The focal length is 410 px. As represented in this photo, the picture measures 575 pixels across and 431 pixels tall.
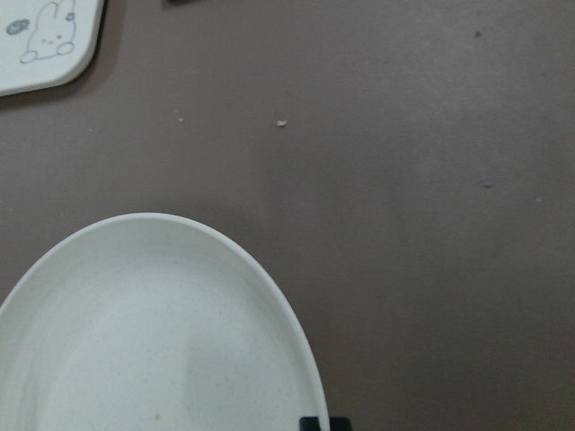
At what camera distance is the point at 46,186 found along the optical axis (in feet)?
0.94

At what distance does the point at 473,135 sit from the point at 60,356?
0.25 metres

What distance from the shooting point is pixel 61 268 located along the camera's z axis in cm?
21.1

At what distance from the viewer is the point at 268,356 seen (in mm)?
193

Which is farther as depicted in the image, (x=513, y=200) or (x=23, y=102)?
(x=23, y=102)

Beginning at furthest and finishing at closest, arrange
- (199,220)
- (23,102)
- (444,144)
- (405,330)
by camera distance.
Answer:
(23,102)
(199,220)
(444,144)
(405,330)

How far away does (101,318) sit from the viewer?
219 mm

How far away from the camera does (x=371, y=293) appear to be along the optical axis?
21.1 centimetres

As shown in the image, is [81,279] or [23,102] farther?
[23,102]

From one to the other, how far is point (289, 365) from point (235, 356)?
27 mm

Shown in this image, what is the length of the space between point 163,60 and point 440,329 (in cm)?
24.8

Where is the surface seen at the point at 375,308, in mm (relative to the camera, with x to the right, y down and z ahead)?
(44, 47, 208)

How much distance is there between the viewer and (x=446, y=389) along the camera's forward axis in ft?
0.62

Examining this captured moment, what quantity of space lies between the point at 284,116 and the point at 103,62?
153mm

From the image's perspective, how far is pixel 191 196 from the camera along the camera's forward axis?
255mm

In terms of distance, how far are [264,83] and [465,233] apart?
15.0 cm

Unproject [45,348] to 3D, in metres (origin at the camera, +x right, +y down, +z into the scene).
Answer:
(-0.127, 0.071, 0.217)

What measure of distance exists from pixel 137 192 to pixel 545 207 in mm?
232

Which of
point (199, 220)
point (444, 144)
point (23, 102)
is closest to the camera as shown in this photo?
point (444, 144)

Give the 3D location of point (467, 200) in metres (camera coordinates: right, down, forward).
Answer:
(0.092, -0.007, 0.211)

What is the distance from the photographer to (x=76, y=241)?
207 mm

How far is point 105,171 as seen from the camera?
0.28m

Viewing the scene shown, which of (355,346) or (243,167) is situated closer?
(355,346)
